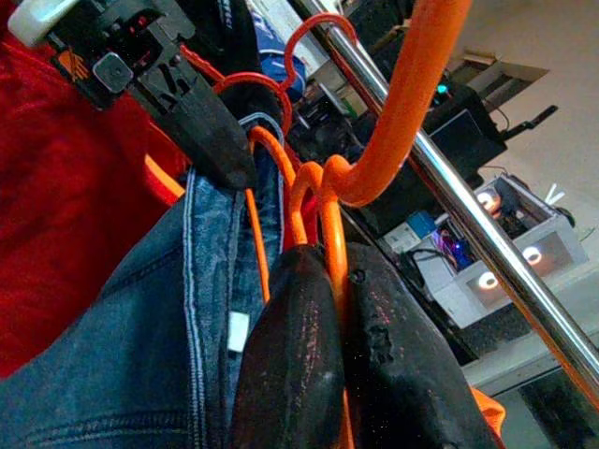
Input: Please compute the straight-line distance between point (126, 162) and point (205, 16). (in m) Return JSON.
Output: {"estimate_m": 0.179}
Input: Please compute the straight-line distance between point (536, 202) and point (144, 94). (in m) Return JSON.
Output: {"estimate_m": 1.308}
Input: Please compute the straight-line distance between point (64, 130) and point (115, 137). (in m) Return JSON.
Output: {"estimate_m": 0.040}
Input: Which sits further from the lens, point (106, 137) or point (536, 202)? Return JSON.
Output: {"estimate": "point (536, 202)"}
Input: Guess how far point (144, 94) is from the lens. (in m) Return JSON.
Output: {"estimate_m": 0.182}
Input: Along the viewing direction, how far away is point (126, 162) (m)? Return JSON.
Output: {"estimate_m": 0.342}
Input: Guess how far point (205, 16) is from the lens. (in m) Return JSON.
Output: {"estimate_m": 0.396}
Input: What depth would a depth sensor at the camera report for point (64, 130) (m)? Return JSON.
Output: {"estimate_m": 0.318}
